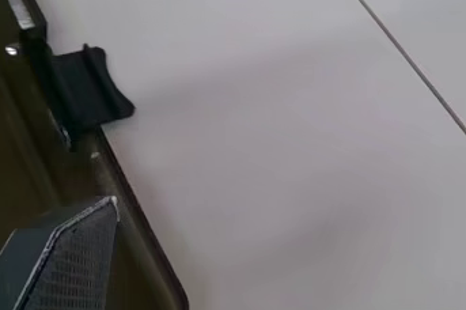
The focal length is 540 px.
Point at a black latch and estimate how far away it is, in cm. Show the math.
Position in the image: (84, 99)
Endpoints: (45, 95), (105, 63)
Size in pixels = √((105 - 45)² + (95 - 63)²) = 68 px
Real size ≈ 2.6 cm
Depth = focal length × real size / size in pixels = 540 × 2.6 / 68 = 20.6 cm
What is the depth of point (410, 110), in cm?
25.3
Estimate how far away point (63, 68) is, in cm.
20.3
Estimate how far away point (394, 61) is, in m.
0.27
